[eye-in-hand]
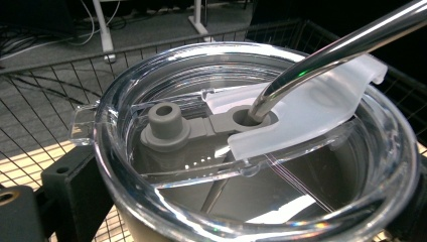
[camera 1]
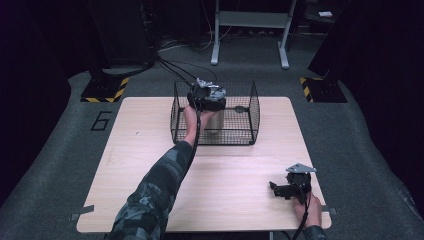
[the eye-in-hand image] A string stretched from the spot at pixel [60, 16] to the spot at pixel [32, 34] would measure 0.49 m.
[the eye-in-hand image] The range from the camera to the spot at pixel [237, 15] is 2.01 m.
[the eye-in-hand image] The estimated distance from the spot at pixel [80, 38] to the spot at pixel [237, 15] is 1.33 m.
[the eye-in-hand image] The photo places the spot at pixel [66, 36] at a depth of 1.44 m.
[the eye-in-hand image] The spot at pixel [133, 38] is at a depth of 1.65 m.
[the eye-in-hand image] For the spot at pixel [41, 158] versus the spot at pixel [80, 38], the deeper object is the spot at pixel [80, 38].
